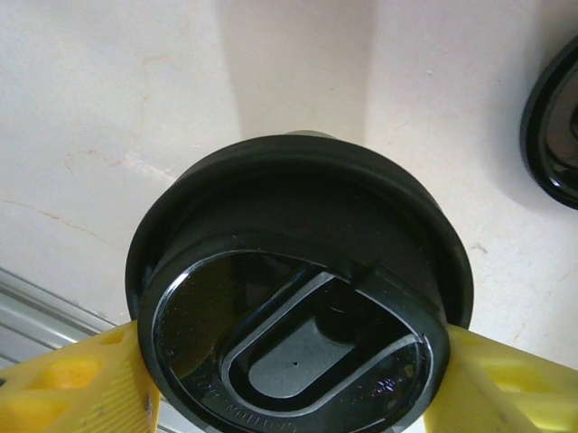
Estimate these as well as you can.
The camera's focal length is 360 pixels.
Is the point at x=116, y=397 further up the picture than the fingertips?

No.

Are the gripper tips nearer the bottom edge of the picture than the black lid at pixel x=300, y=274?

Yes.

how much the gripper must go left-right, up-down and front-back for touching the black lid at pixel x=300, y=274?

1 mm to the right, 28 mm up and 7 mm back to get there.

